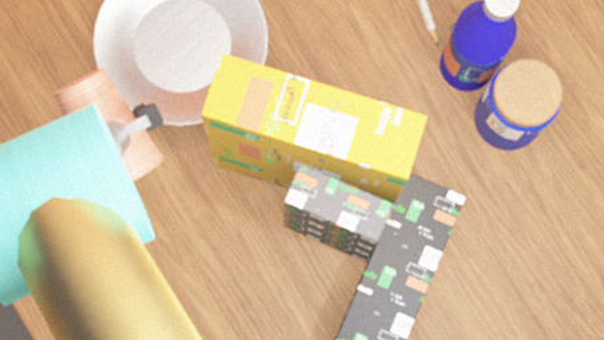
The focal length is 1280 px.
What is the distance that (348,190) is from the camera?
3.911 ft

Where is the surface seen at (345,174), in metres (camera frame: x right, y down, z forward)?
(0.040, 0.004, 1.190)

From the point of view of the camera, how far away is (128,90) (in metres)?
1.377

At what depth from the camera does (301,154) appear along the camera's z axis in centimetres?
116.1

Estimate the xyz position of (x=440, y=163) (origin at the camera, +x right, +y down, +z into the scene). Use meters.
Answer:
(0.149, -0.006, 1.384)

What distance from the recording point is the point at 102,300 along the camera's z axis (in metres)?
0.805

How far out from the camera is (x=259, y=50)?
138.2 centimetres

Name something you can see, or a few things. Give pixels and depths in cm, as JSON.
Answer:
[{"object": "jar", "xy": [517, 105], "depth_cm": 126.8}, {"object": "plate", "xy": [177, 34], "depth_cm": 140.1}, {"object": "box", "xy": [306, 130], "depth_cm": 112.4}]

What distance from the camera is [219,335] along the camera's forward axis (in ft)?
4.424

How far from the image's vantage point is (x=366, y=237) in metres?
1.186

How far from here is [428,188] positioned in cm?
130.9
